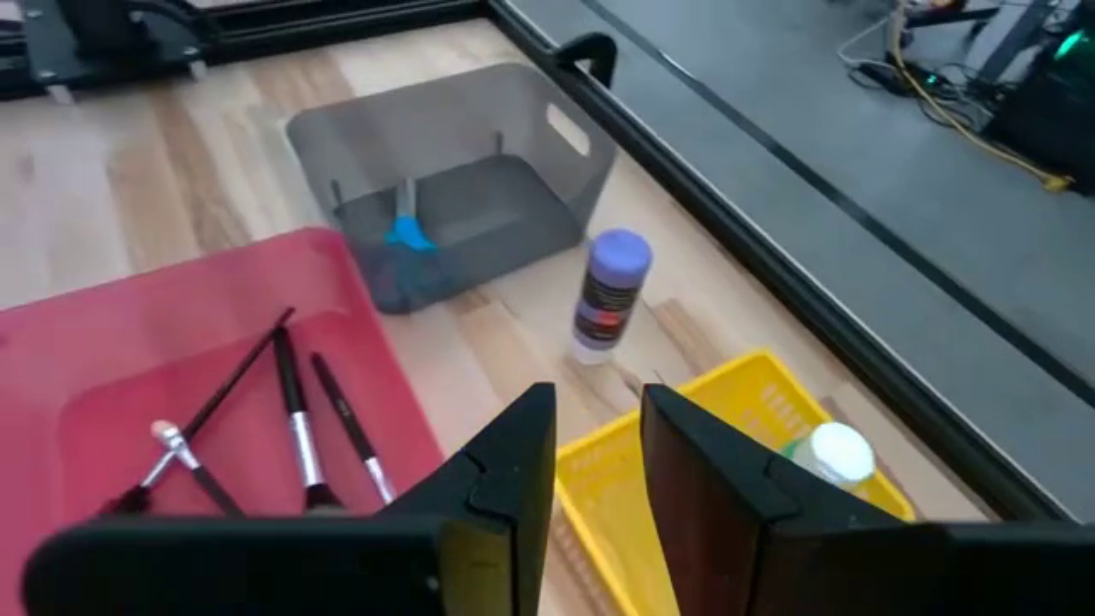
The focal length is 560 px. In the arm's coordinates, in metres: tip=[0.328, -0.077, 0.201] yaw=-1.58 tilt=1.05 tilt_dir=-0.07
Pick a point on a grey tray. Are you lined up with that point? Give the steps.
Grey tray: pixel (512, 127)
Where the gripper would land, going straight down: below the picture
Error right in the picture ~ -0.023 m
Error up in the picture ~ 0.366 m
Picture right, in the arm's axes = (cos(yaw), sin(yaw)) = (cos(-1.58), sin(-1.58)) = (-0.009, -1.000)
Picture up, in the arm's axes = (-sin(yaw), cos(yaw)) = (1.000, -0.009)
Move = error right * picture right + error up * picture up = -0.023 * (-0.009, -1.000) + 0.366 * (1.000, -0.009) = (0.366, 0.020) m
Target = tip + move = (0.328, -0.077) + (0.366, 0.020) = (0.694, -0.057) m
Distance to move = sqrt(0.366**2 + 0.020**2) = 0.367 m
Lined up (within 0.02 m)? 0.367 >= 0.02, so no
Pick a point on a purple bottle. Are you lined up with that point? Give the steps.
Purple bottle: pixel (609, 295)
Where the gripper would land, going straight down: below the picture
Error right in the picture ~ 0.038 m
Error up in the picture ~ 0.149 m
Picture right, in the arm's axes = (cos(yaw), sin(yaw)) = (cos(-1.58), sin(-1.58)) = (-0.009, -1.000)
Picture up, in the arm's axes = (-sin(yaw), cos(yaw)) = (1.000, -0.009)
Move = error right * picture right + error up * picture up = 0.038 * (-0.009, -1.000) + 0.149 * (1.000, -0.009) = (0.149, -0.039) m
Target = tip + move = (0.328, -0.077) + (0.149, -0.039) = (0.477, -0.116) m
Distance to move = sqrt(0.149**2 + (-0.039)**2) = 0.154 m
Lined up (within 0.02 m)? 0.154 >= 0.02, so no
